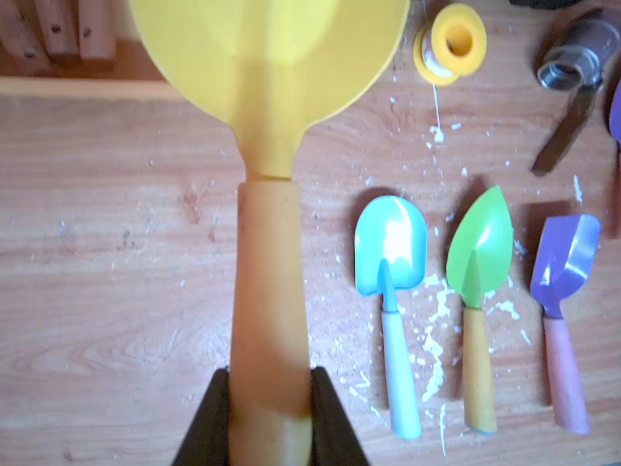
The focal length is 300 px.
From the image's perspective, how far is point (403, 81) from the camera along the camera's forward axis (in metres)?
0.29

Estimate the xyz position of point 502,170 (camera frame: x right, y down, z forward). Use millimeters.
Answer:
(192, -61, 336)

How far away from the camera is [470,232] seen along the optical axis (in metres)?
0.32

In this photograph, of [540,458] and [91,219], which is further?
[540,458]

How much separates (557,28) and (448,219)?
220 mm

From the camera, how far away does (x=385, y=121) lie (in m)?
0.29

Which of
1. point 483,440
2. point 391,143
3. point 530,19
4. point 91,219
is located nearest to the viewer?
point 91,219

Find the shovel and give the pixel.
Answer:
[270, 46]

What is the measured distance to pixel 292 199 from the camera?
92 millimetres

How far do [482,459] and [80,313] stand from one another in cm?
41.7

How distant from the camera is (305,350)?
90mm

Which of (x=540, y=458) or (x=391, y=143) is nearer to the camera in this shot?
(x=391, y=143)

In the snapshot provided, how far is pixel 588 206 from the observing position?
14.64 inches

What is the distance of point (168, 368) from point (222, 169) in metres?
0.17

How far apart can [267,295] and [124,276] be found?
0.21m

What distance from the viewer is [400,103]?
295mm

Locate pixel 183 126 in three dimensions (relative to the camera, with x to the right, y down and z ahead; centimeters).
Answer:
(-10.8, -8.4, 23.8)

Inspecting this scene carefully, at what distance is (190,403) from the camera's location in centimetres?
26.2
